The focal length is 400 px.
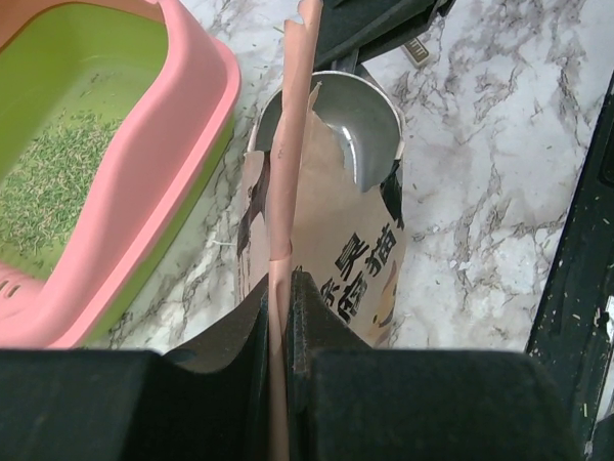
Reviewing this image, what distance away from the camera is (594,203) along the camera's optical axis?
1.291 feet

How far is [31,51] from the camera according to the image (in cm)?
44.8

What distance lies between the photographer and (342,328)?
0.09 m

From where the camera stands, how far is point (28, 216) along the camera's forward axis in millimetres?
440

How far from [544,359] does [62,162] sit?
53.7 centimetres

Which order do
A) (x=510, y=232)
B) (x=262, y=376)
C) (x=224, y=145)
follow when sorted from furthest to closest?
1. (x=224, y=145)
2. (x=510, y=232)
3. (x=262, y=376)

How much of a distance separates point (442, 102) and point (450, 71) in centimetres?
4.5

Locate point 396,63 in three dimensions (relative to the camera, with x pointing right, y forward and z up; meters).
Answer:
(0.106, 0.471, 0.197)

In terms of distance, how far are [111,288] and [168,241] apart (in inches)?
3.28

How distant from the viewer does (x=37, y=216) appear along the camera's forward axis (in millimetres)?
439

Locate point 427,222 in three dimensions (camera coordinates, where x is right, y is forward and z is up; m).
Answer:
(0.121, 0.403, 0.008)

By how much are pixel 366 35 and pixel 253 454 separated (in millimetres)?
201

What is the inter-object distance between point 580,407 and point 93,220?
424mm

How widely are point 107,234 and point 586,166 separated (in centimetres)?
45.7

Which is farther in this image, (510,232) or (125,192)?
(510,232)

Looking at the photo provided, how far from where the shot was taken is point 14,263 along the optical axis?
42.8 centimetres

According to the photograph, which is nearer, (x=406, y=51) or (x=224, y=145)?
(x=224, y=145)

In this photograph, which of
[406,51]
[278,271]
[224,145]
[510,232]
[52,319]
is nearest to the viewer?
[278,271]

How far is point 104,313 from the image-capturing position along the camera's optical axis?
32.5cm

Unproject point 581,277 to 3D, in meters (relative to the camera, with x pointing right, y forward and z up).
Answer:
(0.256, 0.371, -0.043)

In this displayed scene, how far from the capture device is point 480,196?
407 mm

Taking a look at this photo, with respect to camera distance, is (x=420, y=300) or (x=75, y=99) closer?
(x=420, y=300)

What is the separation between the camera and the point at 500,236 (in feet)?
1.28
